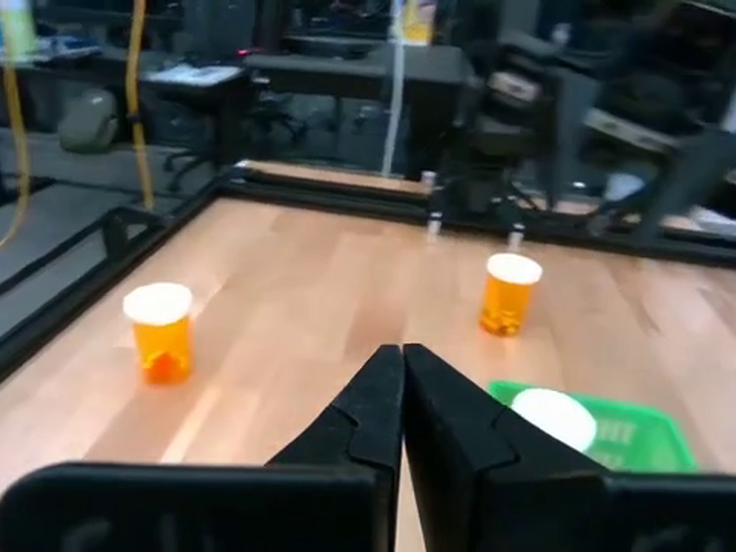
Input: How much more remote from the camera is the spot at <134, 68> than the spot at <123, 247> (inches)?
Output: roughly 58.4 inches
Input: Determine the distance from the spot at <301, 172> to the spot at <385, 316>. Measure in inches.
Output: roughly 16.0 inches
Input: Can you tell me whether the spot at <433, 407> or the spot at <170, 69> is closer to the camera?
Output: the spot at <433, 407>
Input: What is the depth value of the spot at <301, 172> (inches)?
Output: roughly 31.9 inches
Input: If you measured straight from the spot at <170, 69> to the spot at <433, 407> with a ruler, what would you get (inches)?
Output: roughly 93.5 inches
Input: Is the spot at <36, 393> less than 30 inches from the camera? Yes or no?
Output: yes
